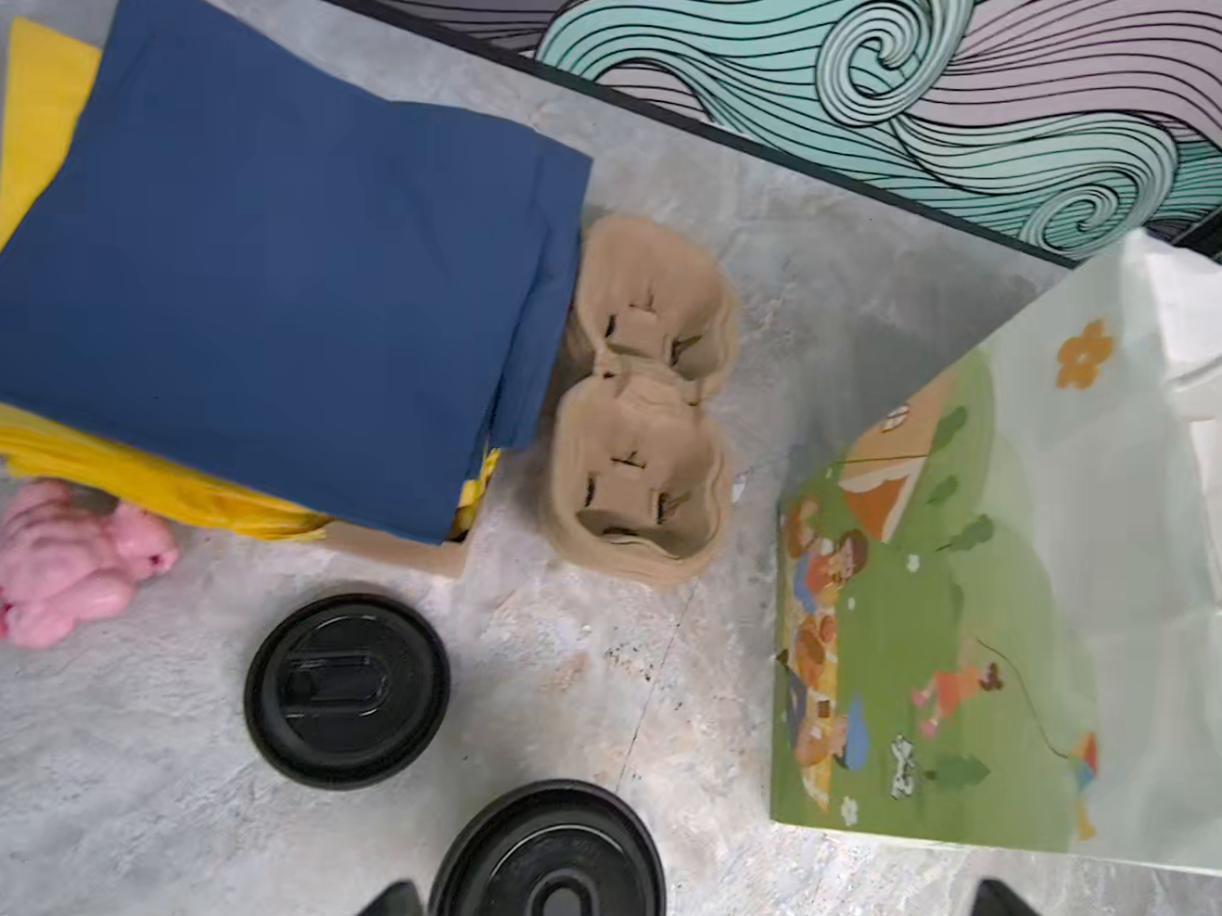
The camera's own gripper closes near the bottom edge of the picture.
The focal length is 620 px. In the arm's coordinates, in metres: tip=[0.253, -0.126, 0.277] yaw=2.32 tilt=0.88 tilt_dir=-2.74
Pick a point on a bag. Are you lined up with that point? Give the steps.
Bag: at (1091, 596)
Going straight down, the gripper lands at: (531, 844)
Gap right in the picture ≈ 0.180 m
Gap up in the picture ≈ 0.077 m
Picture right, in the arm's axes = (cos(yaw), sin(yaw)) = (cos(2.32), sin(2.32)) = (-0.681, 0.732)
Picture up, in the arm's axes = (-sin(yaw), cos(yaw)) = (-0.732, -0.681)
Move = gap right * picture right + gap up * picture up = 0.180 * (-0.681, 0.732) + 0.077 * (-0.732, -0.681) = (-0.179, 0.079) m
New position = tip + move = (0.253, -0.126) + (-0.179, 0.079) = (0.074, -0.047) m
Distance to move = sqrt((-0.179)^2 + 0.079^2) = 0.196 m
Lined up (within 0.02 m)? 0.196 >= 0.02, so no
